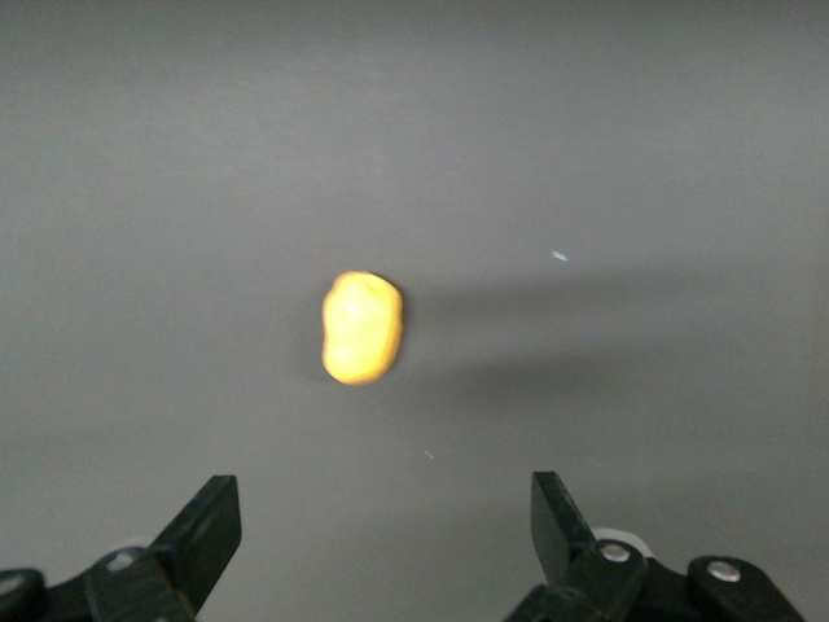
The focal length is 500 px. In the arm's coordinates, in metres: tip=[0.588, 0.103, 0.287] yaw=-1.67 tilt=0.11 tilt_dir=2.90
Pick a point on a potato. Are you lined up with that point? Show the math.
Potato: at (363, 327)
Going straight down, the gripper lands at: (411, 322)
Gap right in the picture ≈ -0.038 m
Gap up in the picture ≈ 0.007 m
Picture right, in the arm's axes = (cos(yaw), sin(yaw)) = (cos(-1.67), sin(-1.67)) = (-0.099, -0.995)
Picture up, in the arm's axes = (-sin(yaw), cos(yaw)) = (0.995, -0.099)
Move = gap right × picture right + gap up × picture up = -0.038 × (-0.099, -0.995) + 0.007 × (0.995, -0.099) = (0.011, 0.037) m
Goal = tip + move = (0.588, 0.103) + (0.011, 0.037) = (0.599, 0.140) m
Distance to move = √(0.011² + 0.037²) = 0.039 m
Lined up (within 0.02 m)? 0.039 ≥ 0.02, so no
